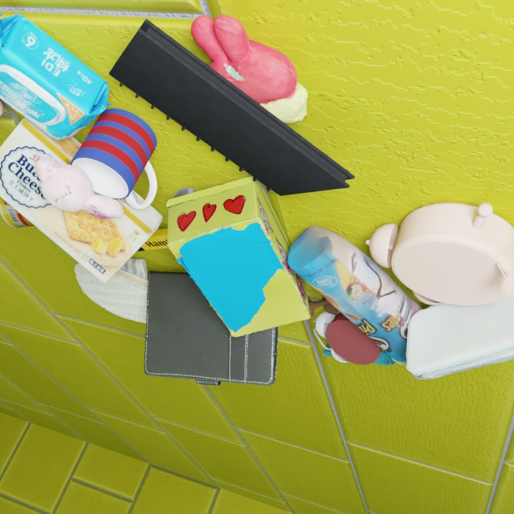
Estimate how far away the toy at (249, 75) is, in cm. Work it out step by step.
Edges: (192, 22), (306, 109)
Physical span ~ 13.0 cm
Span in the image = sqrt((306 - 192)**2 + (109 - 22)**2) = 143 px
Focal length ~ 660 px
Depth = focal length * physical span / span in the image = 660 * 13.0 / 143 = 60.0 cm
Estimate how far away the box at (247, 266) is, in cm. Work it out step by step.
Edges: (210, 187), (256, 331)
Physical span ~ 19.3 cm
Span in the image = sqrt((256 - 210)**2 + (331 - 187)**2) = 151 px
Depth = focal length * physical span / span in the image = 660 * 19.3 / 151 = 84.4 cm
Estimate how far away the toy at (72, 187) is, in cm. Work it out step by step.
Edges: (37, 177), (123, 207)
Physical span ~ 10.3 cm
Span in the image = sqrt((123 - 37)**2 + (207 - 177)**2) = 91 px
Depth = focal length * physical span / span in the image = 660 * 10.3 / 91 = 74.7 cm
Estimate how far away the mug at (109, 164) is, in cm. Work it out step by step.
Edges: (114, 108), (114, 199)
Physical span ~ 10.8 cm
Span in the image = 199 - 108 = 91 px
Depth = focal length * physical span / span in the image = 660 * 10.8 / 91 = 78.3 cm
